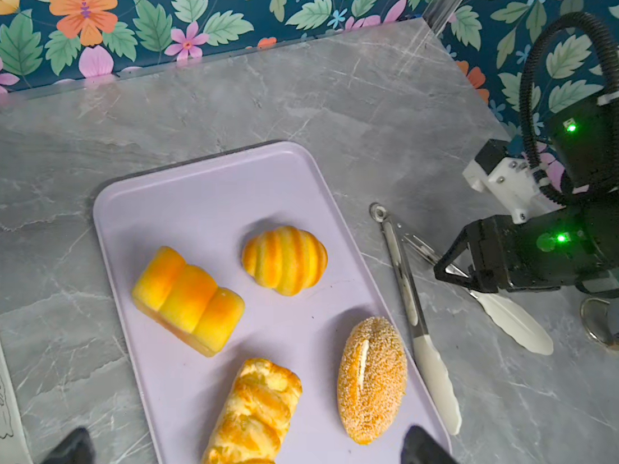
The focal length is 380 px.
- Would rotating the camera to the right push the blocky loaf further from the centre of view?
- Yes.
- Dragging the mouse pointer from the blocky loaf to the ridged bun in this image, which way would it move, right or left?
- Right.
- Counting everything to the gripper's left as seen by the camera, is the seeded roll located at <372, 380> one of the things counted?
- No.
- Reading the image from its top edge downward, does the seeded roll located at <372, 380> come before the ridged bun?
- No.
